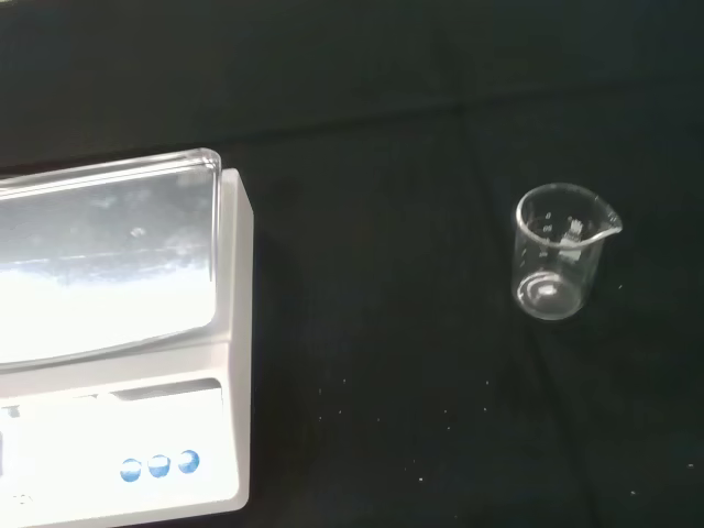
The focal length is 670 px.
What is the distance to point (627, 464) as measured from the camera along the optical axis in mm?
379

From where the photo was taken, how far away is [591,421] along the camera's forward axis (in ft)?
1.305

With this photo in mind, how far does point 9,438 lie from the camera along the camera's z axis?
0.384 m

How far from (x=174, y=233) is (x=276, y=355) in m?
0.105

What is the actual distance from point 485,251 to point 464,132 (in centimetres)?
13.6

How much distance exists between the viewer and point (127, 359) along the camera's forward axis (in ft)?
1.288

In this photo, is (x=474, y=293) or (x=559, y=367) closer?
(x=559, y=367)

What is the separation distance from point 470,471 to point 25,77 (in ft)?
1.996

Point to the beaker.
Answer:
[560, 253]

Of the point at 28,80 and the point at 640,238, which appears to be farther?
the point at 28,80

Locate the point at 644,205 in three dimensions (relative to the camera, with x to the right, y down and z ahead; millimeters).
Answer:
(214, -45, 503)

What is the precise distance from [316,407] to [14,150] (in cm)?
40.8

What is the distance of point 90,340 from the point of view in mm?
390

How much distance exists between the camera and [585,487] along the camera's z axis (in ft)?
1.225

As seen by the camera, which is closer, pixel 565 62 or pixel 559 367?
pixel 559 367

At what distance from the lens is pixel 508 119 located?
22.98 inches

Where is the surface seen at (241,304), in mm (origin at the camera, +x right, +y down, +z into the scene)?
(-74, 25, 436)

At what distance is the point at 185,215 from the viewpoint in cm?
44.4
